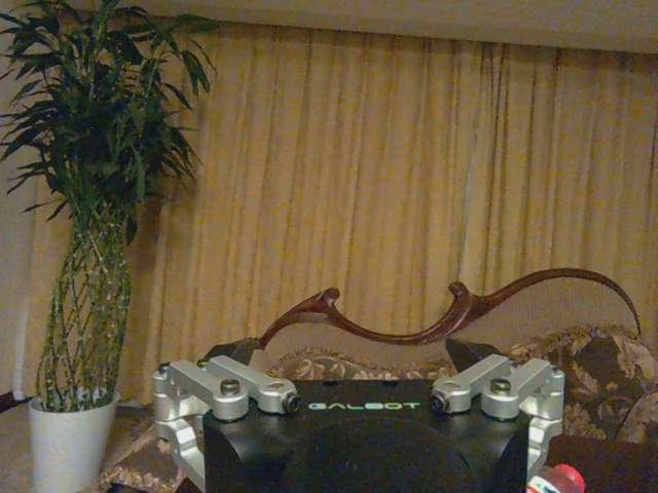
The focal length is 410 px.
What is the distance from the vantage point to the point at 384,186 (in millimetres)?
2313

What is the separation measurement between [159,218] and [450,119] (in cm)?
176.1

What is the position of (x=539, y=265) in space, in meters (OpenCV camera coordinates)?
(1.178, 0.075, 2.272)

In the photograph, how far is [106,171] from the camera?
161.4 cm

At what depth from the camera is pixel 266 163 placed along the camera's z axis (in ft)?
7.647

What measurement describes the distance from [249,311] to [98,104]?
1291 millimetres

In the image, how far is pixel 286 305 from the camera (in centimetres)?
232.6

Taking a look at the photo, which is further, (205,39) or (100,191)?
(205,39)

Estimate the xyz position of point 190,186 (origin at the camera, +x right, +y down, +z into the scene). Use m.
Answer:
(-0.806, -0.381, 2.336)

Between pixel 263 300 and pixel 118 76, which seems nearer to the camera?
pixel 118 76

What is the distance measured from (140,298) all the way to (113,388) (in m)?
0.686

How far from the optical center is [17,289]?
90.08 inches

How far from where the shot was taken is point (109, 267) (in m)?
1.740

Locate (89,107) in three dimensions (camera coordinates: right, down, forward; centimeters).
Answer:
(-92.6, -56.0, 154.9)

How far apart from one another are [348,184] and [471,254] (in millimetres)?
802

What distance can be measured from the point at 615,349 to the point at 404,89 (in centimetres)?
166.3

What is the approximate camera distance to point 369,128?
2.317 meters

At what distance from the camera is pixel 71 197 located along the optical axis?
65.12 inches

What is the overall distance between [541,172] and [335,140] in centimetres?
118.9

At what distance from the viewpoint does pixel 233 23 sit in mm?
2341

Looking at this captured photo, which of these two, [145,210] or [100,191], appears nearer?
[100,191]
